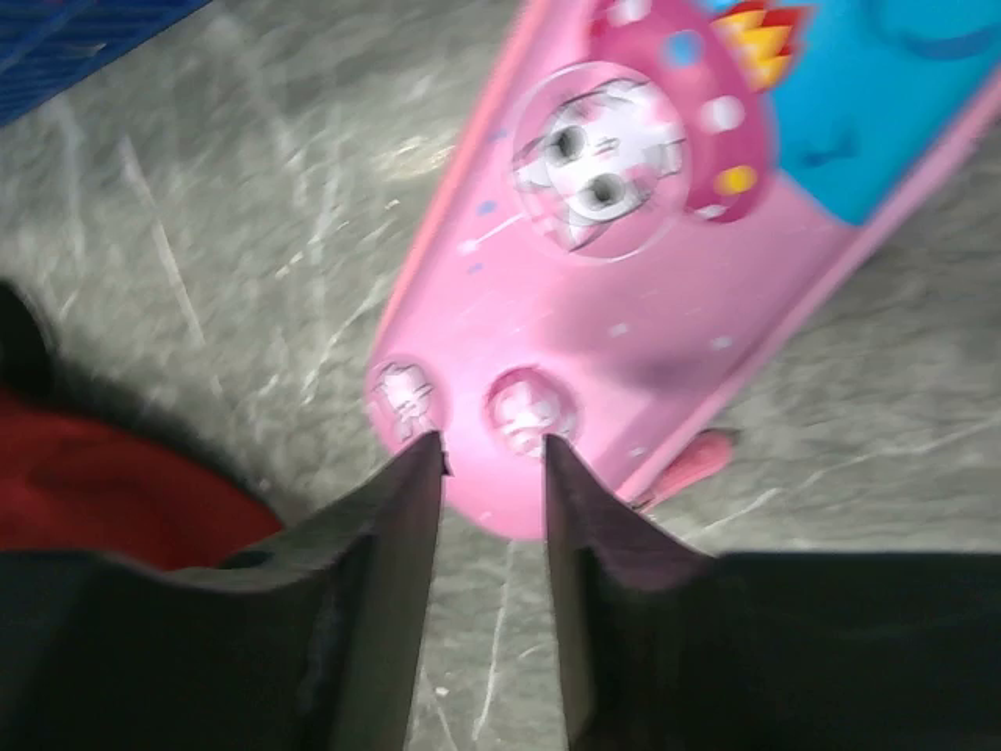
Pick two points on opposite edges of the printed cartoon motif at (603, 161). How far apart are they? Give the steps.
Real size ≈ 3.0 cm
Opposite edges: (561, 105), (637, 207)
Size in the image = √((637 - 561)² + (207 - 105)²) = 127 px
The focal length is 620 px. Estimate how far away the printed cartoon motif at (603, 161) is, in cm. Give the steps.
Depth = focal length · real size / size in the image = 620 · 3.0 / 127 = 14.6 cm
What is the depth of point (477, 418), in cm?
19.1
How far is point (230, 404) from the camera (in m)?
0.306
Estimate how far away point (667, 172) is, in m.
0.140
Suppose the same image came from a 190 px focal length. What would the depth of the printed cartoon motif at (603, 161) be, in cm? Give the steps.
Depth = focal length · real size / size in the image = 190 · 3.0 / 127 = 4.5 cm
